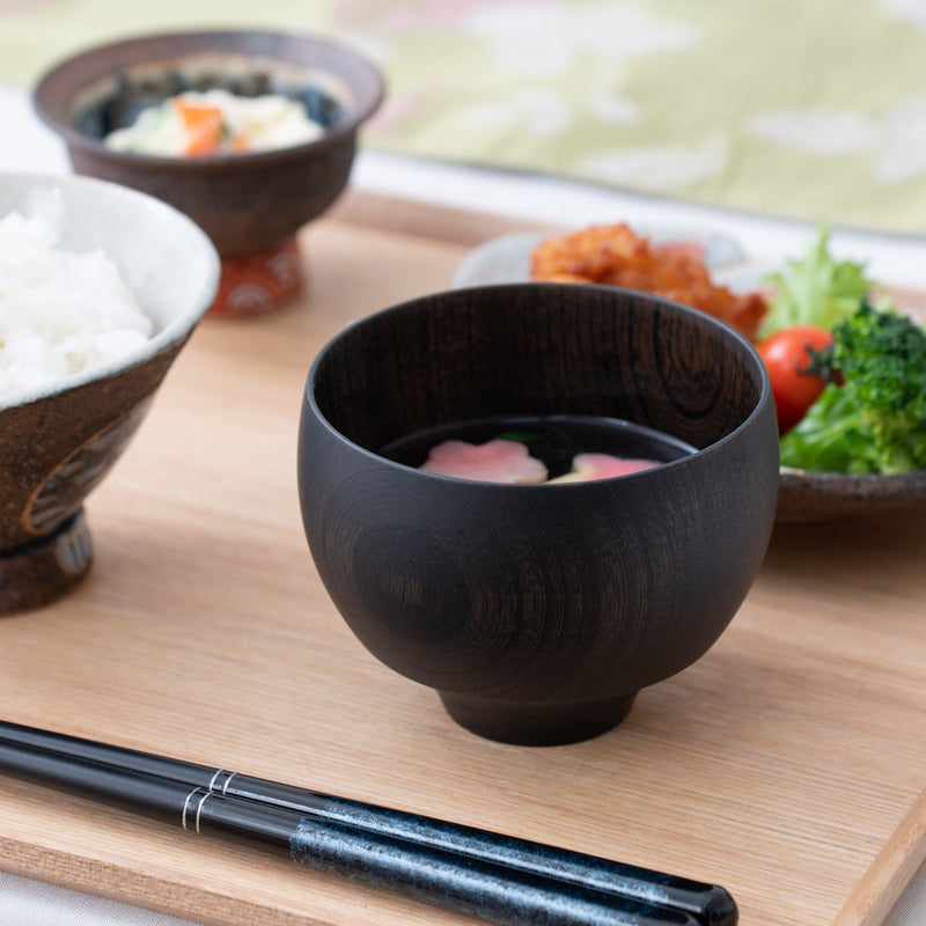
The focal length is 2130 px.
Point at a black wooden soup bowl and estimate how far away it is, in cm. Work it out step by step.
Location: (538, 551)
Edge pixels: (302, 502), (774, 499)
Size in pixels = √((774 - 302)² + (502 - 499)²) = 472 px
Actual size ≈ 10.7 cm
Depth = focal length · actual size / size in pixels = 2130 · 10.7 / 472 = 48.3 cm
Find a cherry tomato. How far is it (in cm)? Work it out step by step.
Location: (793, 370)
Edge pixels: (787, 431), (796, 325)
Size in pixels = √((796 - 787)² + (431 - 325)²) = 106 px
Actual size ≈ 3.2 cm
Depth = focal length · actual size / size in pixels = 2130 · 3.2 / 106 = 64.3 cm
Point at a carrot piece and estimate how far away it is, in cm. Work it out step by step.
Location: (199, 127)
Edge pixels: (184, 100), (210, 153)
Size in pixels = √((210 - 184)² + (153 - 100)²) = 59 px
Actual size ≈ 2.0 cm
Depth = focal length · actual size / size in pixels = 2130 · 2.0 / 59 = 72.2 cm
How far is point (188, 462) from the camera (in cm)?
63.5
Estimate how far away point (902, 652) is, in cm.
55.3
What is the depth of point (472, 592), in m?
0.47
